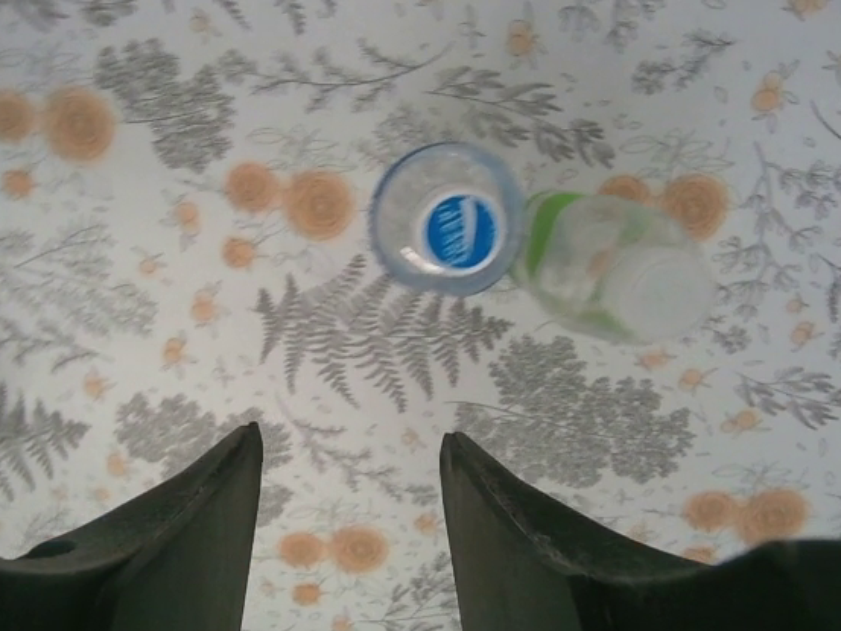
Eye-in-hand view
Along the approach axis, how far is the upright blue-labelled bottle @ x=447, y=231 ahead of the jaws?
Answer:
Approx. 8.0 cm.
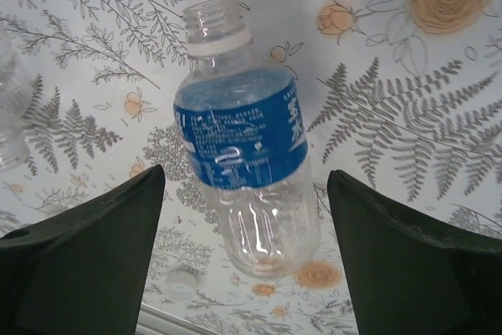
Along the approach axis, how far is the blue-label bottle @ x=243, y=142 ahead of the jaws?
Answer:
Approx. 1.1 cm.
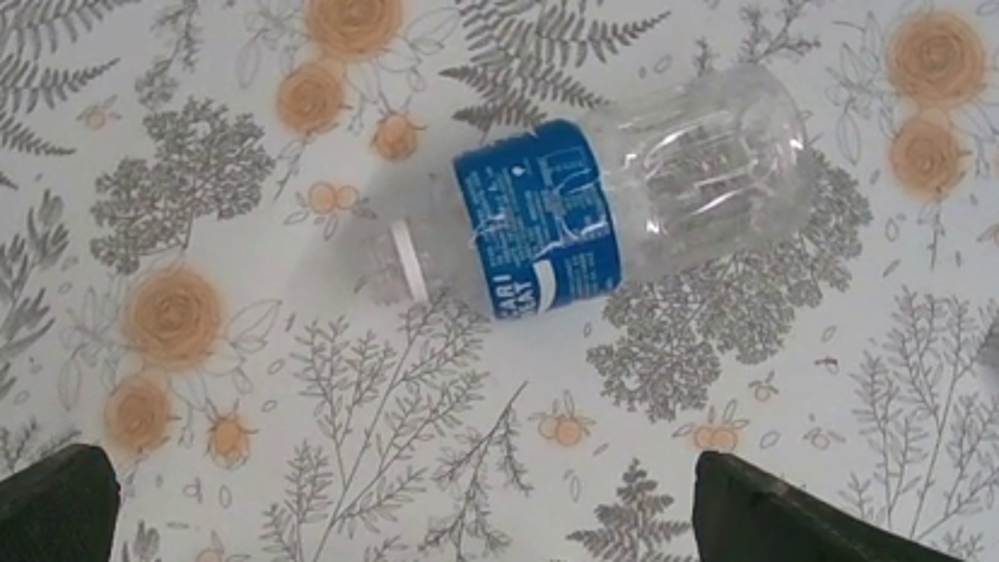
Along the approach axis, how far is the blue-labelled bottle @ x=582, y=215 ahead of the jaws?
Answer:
Approx. 15.8 cm.
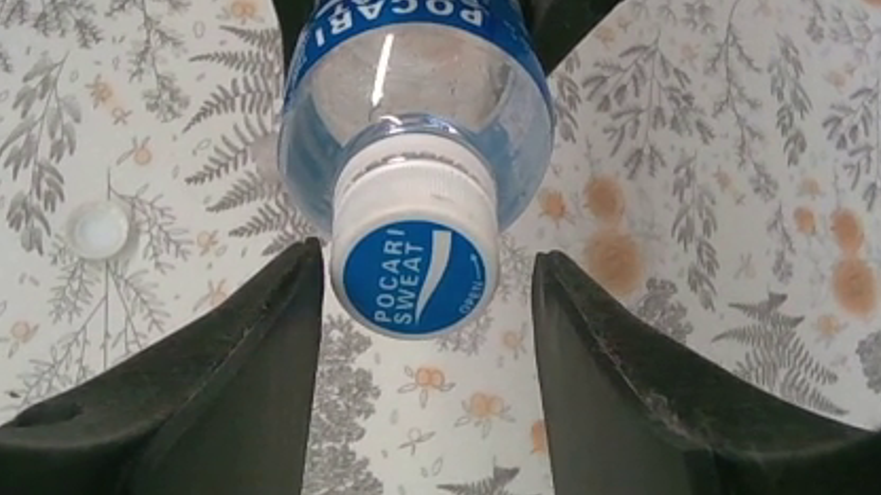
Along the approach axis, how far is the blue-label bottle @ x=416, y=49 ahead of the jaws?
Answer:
Approx. 4.2 cm.
